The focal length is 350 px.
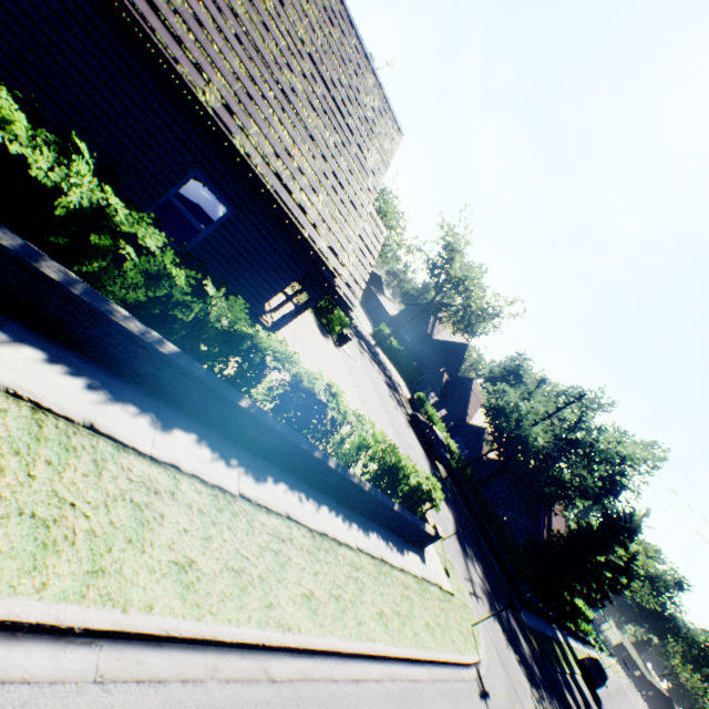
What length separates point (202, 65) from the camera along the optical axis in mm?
6172

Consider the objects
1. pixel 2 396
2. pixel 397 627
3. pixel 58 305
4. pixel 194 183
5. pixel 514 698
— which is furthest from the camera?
pixel 194 183

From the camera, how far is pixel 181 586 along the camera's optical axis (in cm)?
434

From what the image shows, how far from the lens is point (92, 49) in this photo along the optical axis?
5594 millimetres

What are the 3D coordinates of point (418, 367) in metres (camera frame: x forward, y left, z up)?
(58.09, -10.44, -2.09)

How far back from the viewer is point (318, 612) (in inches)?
243

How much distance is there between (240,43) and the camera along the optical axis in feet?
22.5

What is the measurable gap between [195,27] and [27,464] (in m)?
7.24

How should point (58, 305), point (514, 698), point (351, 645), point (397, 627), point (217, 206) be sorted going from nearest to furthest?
point (58, 305) → point (351, 645) → point (397, 627) → point (514, 698) → point (217, 206)

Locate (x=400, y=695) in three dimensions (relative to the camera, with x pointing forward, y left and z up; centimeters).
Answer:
(696, -90, -669)

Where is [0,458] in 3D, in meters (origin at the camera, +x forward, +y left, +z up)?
(3.53, 3.53, -1.03)

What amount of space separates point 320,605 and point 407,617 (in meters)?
3.78

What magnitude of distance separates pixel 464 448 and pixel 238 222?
38.8 m

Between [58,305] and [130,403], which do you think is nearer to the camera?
[58,305]

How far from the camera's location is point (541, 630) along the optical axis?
79.5 ft

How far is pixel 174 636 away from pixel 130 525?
132 cm

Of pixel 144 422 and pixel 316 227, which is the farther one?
pixel 316 227

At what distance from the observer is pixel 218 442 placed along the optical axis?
6613 mm

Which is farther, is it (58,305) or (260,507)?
(260,507)

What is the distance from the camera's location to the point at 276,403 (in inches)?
304

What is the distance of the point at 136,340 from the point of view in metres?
5.44

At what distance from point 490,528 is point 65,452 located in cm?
2972

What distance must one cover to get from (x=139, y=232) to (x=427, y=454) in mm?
26333
